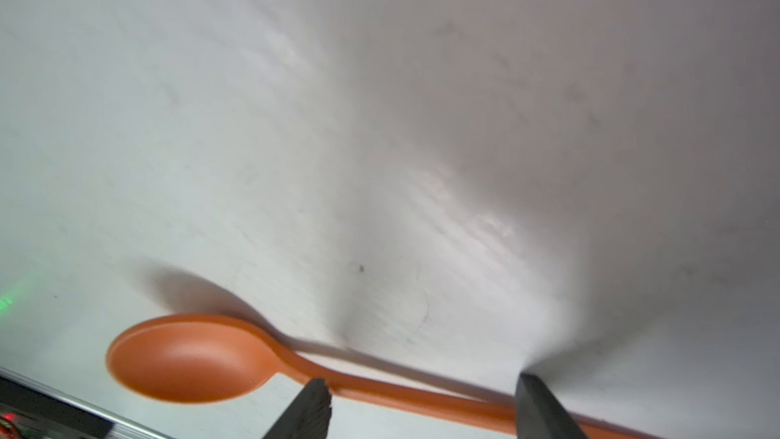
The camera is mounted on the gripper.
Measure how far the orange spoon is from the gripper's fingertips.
7.3 centimeters
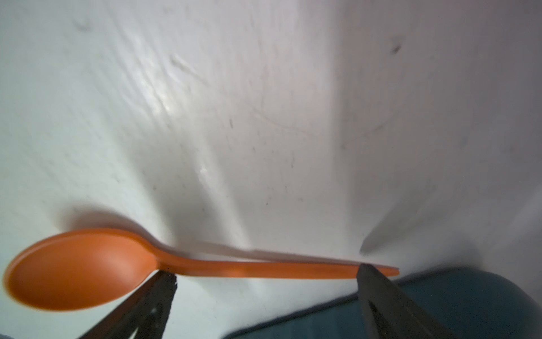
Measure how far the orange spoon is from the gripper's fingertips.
8.3 centimeters
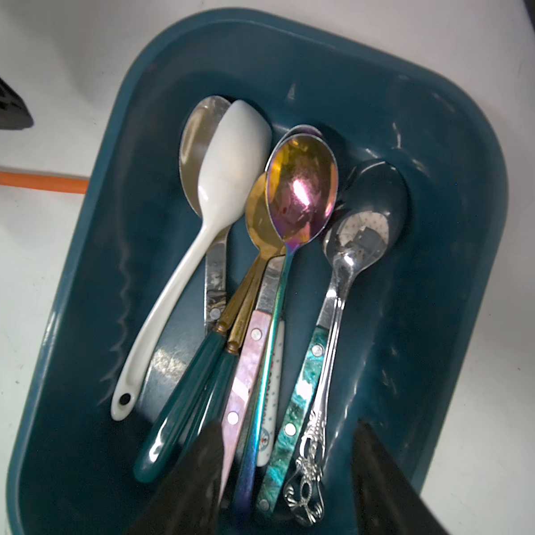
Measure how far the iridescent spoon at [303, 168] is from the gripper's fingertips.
11.7 centimeters
